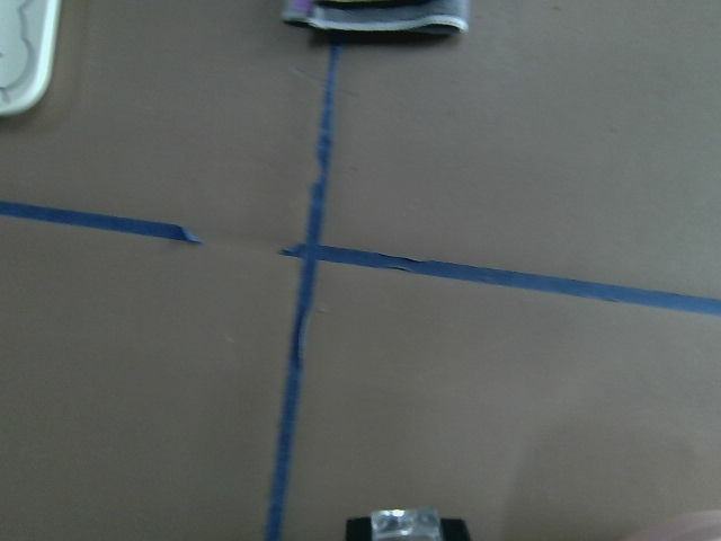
In this picture, how far from the camera is the point at (64, 515)?
(A) 34.0 cm
(B) 156.5 cm
(C) 72.9 cm
-> (A)
what depth is the point at (343, 227) at
(A) 33.9 cm
(B) 51.0 cm
(C) 22.5 cm
-> (A)
I'd like the distance from the camera to the point at (91, 451).
(A) 20.2 cm
(B) 34.2 cm
-> (B)
